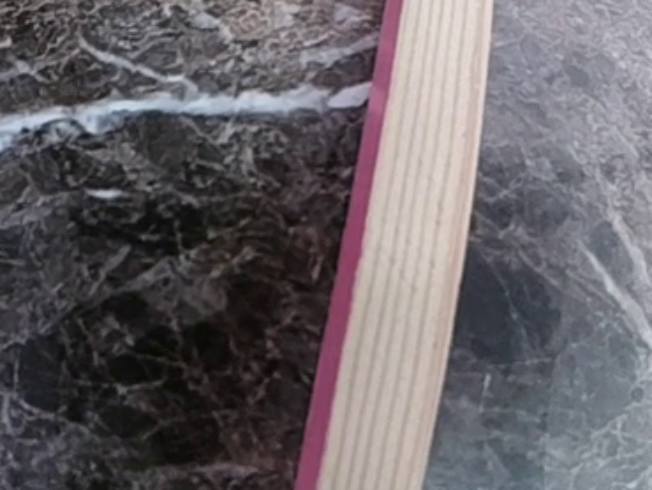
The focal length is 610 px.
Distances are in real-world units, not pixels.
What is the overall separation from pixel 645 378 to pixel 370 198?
70mm

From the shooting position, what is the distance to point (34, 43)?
106 millimetres

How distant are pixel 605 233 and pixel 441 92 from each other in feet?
0.147

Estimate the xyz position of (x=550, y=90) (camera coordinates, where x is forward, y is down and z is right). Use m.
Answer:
(0.121, -0.033, 0.048)

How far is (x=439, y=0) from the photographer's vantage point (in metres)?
0.118

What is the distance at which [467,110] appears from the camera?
0.115 metres

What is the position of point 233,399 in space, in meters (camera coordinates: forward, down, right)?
(0.102, 0.027, -0.016)

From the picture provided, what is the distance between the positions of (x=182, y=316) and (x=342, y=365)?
2.9 cm

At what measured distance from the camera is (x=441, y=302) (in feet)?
0.355

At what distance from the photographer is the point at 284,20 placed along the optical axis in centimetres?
11.4

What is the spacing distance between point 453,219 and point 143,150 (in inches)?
2.30

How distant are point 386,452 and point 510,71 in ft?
0.262

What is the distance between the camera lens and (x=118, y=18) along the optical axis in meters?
0.110

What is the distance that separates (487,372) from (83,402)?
0.243ft

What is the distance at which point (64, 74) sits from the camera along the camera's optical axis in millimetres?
106

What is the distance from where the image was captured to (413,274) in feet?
0.351

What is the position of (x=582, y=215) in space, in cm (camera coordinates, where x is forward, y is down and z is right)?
(11.7, -0.6, 5.3)

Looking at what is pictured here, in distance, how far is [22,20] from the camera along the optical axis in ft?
0.350
